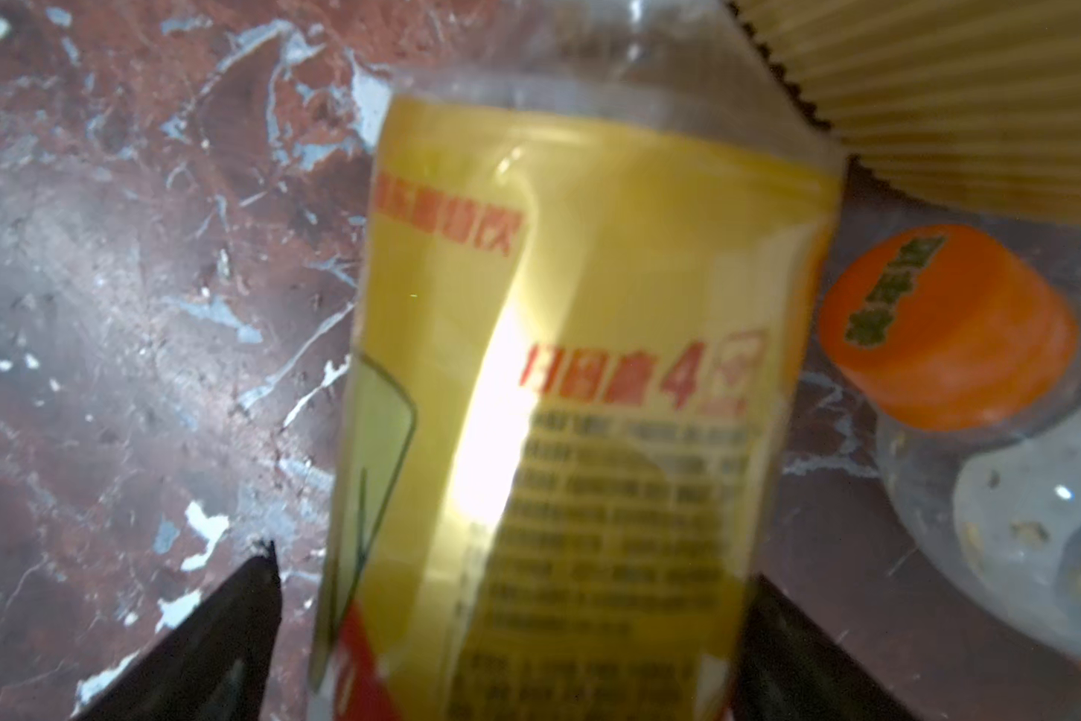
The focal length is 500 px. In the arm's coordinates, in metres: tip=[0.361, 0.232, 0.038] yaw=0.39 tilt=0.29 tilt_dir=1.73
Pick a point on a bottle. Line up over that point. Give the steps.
Bottle: at (590, 474)
Where the gripper would land: (475, 492)
Error right in the picture ≈ 0.009 m
Error up in the picture ≈ 0.040 m
Picture right, in the arm's axes = (cos(yaw), sin(yaw)) = (cos(0.39), sin(0.39)) = (0.925, 0.380)
Picture up, in the arm's axes = (-sin(yaw), cos(yaw)) = (-0.380, 0.925)
Move = error right * picture right + error up * picture up = 0.009 * (0.925, 0.380) + 0.040 * (-0.380, 0.925) = (-0.007, 0.040) m
New position = tip + move = (0.361, 0.232) + (-0.007, 0.040) = (0.354, 0.272) m
Length of the move = sqrt((-0.007)^2 + 0.040^2) = 0.041 m
Lined up before the move (within 0.02 m)? 0.041 >= 0.02, so no
